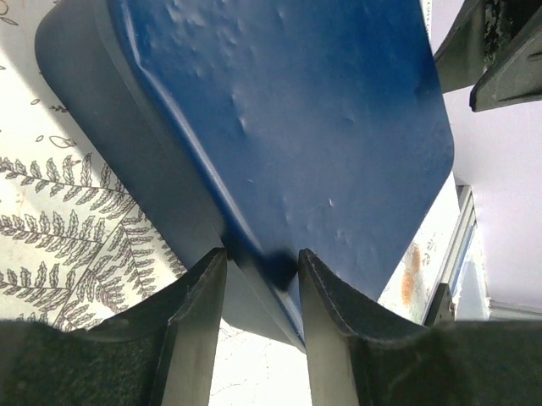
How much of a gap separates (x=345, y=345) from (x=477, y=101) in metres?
0.193

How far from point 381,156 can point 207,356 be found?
0.452ft

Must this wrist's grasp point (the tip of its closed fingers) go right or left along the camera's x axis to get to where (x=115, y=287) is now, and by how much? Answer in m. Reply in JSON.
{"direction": "left", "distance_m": 0.063}

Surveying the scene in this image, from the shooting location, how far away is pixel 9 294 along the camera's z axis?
12.6 cm

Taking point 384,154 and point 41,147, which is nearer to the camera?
point 41,147

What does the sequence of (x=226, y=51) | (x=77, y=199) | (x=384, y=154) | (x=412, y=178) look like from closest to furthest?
1. (x=226, y=51)
2. (x=77, y=199)
3. (x=384, y=154)
4. (x=412, y=178)

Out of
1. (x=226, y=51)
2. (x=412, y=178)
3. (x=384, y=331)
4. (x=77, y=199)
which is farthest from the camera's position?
(x=412, y=178)

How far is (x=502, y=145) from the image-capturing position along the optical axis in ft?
1.829

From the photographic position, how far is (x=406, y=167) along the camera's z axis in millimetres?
214

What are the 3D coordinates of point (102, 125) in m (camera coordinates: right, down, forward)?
(-0.063, -0.029, 0.134)

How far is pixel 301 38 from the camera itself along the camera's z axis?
149 millimetres

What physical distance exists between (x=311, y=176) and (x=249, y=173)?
0.035m

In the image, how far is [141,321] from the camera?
0.240 ft

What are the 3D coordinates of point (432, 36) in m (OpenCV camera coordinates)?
(0.220, -0.226, 0.496)

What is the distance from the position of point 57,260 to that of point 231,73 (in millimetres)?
96

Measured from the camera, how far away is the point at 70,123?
14.2cm

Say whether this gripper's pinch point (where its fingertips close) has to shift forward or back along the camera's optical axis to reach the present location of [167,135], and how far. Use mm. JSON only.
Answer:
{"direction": "back", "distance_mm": 38}

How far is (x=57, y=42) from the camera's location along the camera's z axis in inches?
4.68

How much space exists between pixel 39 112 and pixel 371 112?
14.7cm

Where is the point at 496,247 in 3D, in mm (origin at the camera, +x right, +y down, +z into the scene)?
(417, 82, 669)

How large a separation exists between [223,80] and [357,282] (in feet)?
0.383

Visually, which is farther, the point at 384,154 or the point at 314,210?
the point at 384,154

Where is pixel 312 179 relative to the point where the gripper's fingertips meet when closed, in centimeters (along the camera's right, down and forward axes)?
(2.1, -3.0, 0.6)

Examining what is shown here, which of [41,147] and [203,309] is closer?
[203,309]

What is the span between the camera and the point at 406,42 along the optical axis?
8.31 inches

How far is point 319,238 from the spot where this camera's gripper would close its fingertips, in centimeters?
2.7

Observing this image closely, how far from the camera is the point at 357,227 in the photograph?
18.0 cm
